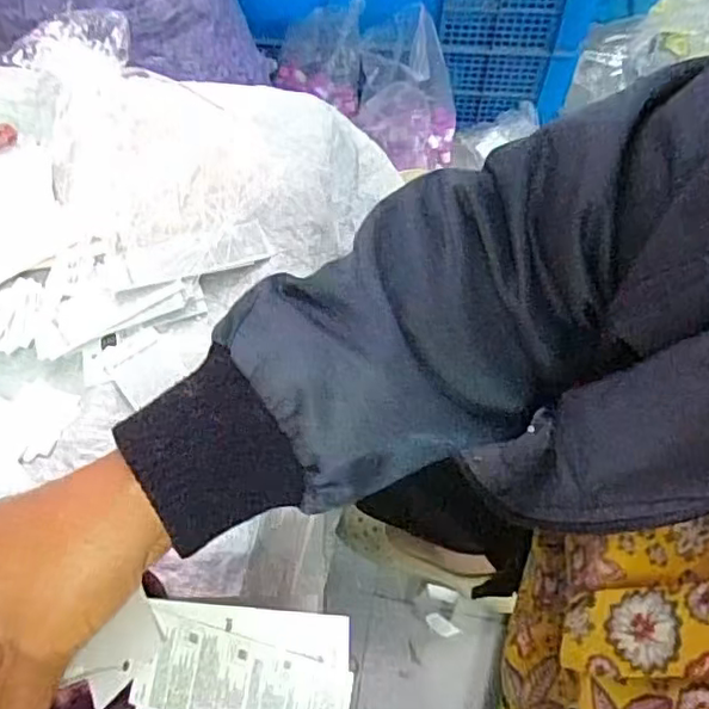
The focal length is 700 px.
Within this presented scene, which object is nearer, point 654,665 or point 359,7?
point 654,665

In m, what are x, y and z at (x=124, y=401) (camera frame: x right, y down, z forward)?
(-0.135, 0.027, 0.404)

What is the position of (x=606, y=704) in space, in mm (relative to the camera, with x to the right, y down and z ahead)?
(89, 124, 267)

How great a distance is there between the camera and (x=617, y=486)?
252 mm

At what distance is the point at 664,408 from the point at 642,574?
0.066 metres

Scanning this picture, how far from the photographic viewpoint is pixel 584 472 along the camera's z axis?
269 millimetres

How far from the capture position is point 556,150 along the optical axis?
0.286m

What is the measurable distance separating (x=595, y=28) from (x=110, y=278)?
134.7cm

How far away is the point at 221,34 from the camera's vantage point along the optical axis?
97.2cm

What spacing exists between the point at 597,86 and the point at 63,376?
124.1 centimetres

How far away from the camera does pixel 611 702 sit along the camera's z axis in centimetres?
26.6

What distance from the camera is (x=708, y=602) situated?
22.9 cm

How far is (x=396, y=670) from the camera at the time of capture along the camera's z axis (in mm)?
834

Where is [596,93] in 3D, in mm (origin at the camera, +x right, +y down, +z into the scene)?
(457, -498, 1343)

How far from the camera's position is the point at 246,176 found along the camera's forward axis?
493 mm

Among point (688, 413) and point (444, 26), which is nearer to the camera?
point (688, 413)

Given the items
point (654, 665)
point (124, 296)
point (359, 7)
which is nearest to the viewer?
point (654, 665)

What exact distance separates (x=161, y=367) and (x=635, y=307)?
0.886ft

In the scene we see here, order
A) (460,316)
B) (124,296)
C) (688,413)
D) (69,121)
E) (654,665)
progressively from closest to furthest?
(688,413) → (654,665) → (460,316) → (124,296) → (69,121)

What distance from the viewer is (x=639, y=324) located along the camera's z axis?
0.254 metres

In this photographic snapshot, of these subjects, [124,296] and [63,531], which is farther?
[124,296]

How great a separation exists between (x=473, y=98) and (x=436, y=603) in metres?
0.883

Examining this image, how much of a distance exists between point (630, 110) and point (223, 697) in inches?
10.93
